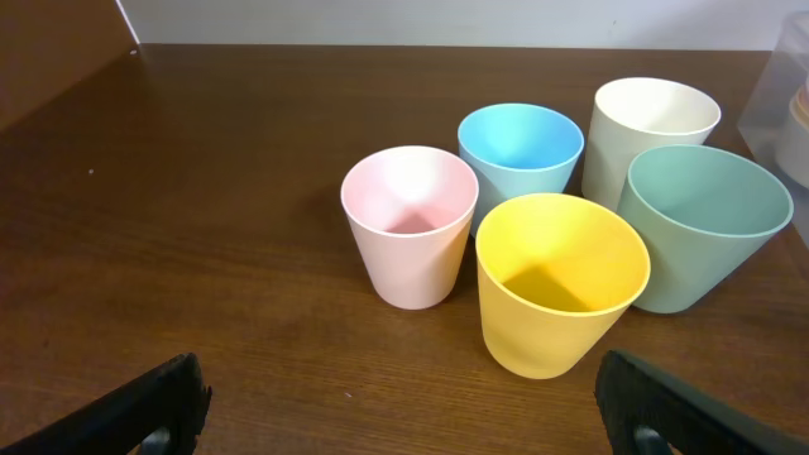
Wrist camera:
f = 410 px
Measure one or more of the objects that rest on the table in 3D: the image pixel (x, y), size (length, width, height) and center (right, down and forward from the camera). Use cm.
yellow cup: [556, 271]; [7.6, 7.3, 8.4]; [7.5, 3.9, 21.8] cm
pink cup: [408, 209]; [7.3, 7.2, 8.3]; [0.5, 0.8, 25.7] cm

